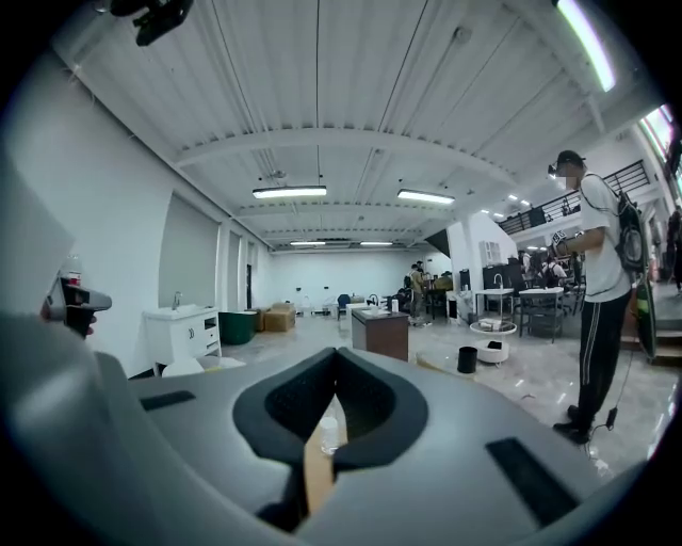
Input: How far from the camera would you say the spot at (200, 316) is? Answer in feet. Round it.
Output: 6
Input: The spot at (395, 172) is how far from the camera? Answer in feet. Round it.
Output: 8
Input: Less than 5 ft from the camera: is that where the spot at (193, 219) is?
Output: No
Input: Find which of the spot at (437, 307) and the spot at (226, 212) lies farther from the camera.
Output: spot at (437, 307)
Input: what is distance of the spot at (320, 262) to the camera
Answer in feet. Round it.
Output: 16
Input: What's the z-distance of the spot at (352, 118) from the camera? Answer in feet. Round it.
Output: 5
